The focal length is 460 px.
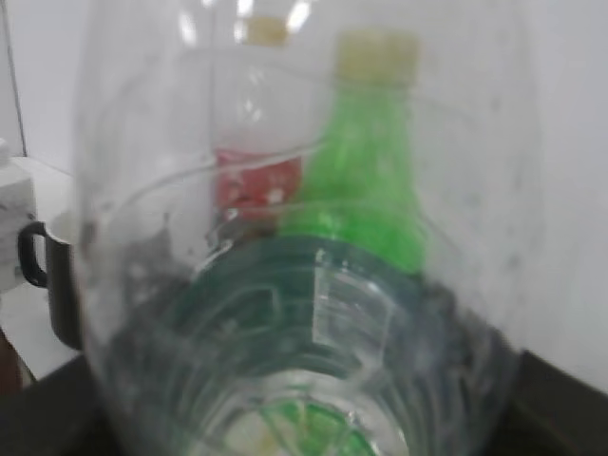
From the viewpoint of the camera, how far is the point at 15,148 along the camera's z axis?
2.218 feet

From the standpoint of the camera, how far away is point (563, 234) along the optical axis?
29.3 cm

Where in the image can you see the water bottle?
(304, 247)

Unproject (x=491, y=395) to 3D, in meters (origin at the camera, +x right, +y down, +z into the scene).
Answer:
(0.028, 0.028, 0.072)

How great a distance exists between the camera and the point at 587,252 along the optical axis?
0.939 feet

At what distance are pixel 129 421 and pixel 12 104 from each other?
71.1cm

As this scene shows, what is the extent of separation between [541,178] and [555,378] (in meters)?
0.255

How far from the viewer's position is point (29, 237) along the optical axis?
40.1 centimetres

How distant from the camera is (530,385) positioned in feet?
0.230

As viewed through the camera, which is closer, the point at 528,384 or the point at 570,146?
the point at 528,384

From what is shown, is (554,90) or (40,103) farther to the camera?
(40,103)

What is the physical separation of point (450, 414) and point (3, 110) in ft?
2.411

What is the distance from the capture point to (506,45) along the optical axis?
0.964ft

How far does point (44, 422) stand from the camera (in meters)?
0.062

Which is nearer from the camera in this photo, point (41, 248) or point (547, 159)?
point (547, 159)

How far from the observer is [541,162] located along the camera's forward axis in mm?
296

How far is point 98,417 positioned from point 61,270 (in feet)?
0.999

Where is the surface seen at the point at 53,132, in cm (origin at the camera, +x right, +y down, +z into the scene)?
(-33.1, -10.3, 61.8)
